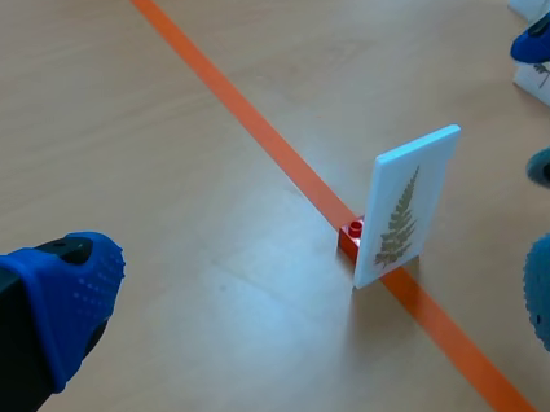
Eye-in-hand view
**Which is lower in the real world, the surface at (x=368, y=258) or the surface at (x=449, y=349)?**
surface at (x=449, y=349)

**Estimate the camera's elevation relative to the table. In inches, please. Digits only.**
11.5

